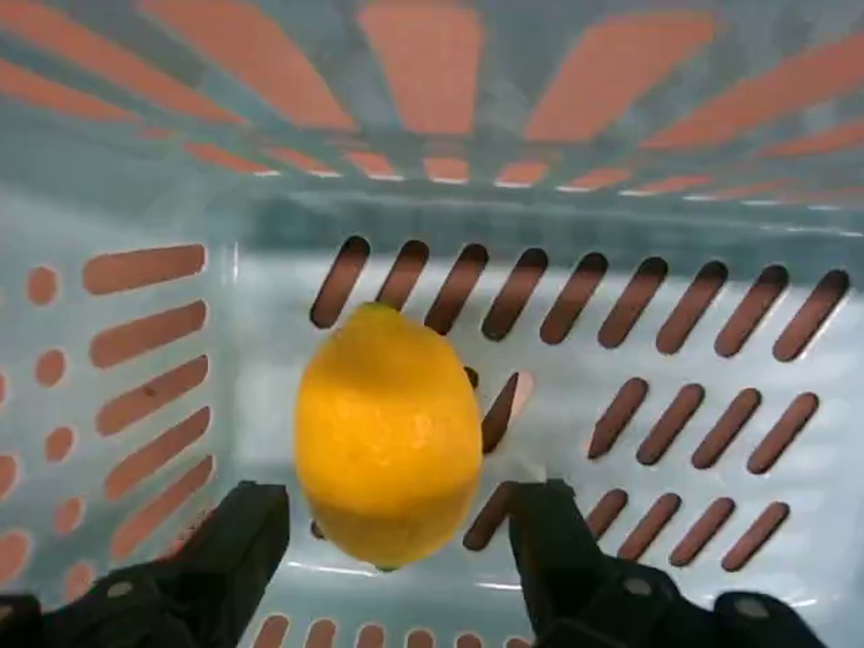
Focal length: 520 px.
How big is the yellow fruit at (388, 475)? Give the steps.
Actual size ≈ 8.1 cm
Edge pixels: (388, 308), (388, 567)
Apparent size = 567 − 308 = 259 px
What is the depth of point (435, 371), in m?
0.156
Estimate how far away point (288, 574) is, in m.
0.220
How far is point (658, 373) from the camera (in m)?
0.199
